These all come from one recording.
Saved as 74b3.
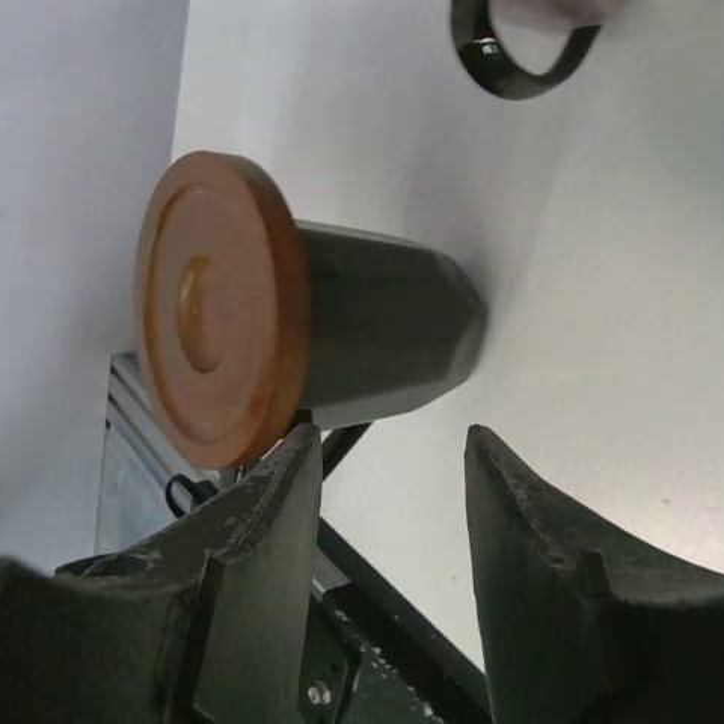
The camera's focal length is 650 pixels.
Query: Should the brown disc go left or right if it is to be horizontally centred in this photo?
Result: right
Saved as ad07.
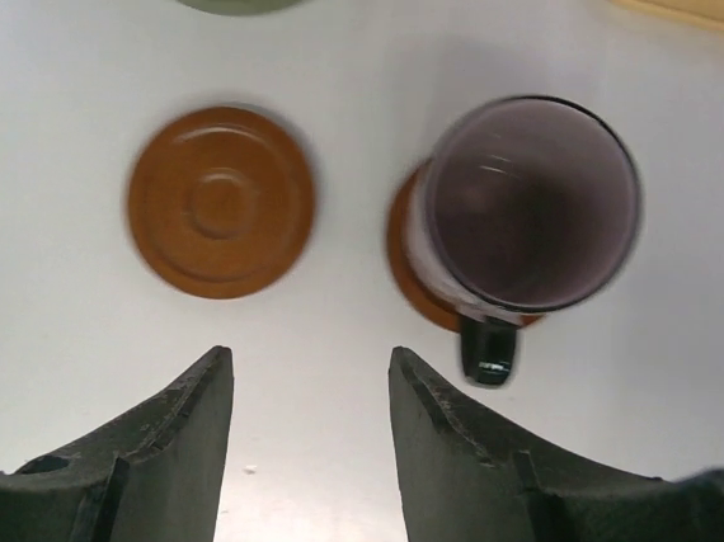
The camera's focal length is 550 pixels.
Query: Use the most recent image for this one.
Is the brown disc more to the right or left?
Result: left
